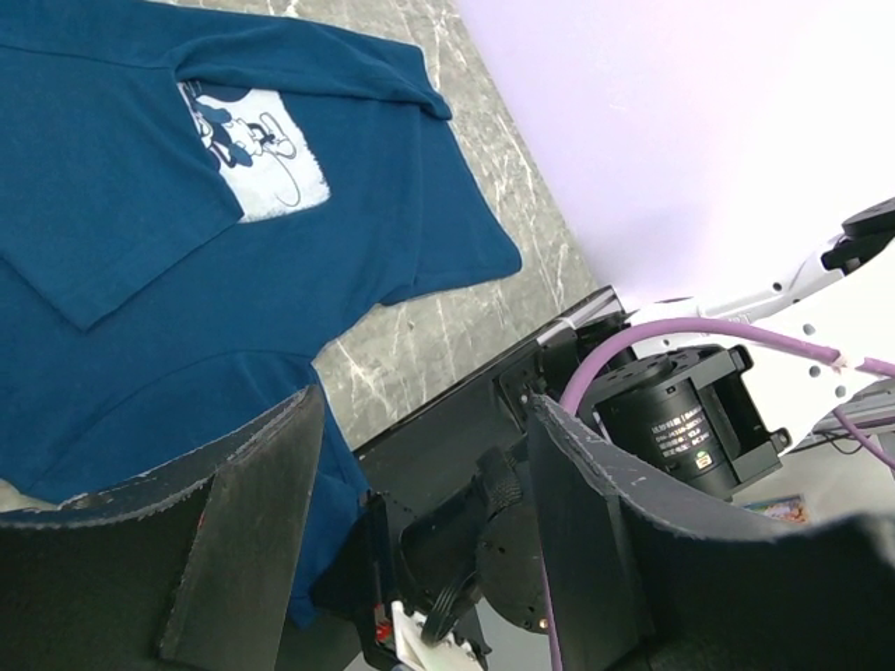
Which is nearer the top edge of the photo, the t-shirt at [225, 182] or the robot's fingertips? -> the t-shirt at [225, 182]
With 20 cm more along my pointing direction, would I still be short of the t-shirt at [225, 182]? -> yes
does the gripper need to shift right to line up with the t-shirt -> no
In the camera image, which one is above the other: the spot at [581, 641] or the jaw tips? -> the jaw tips
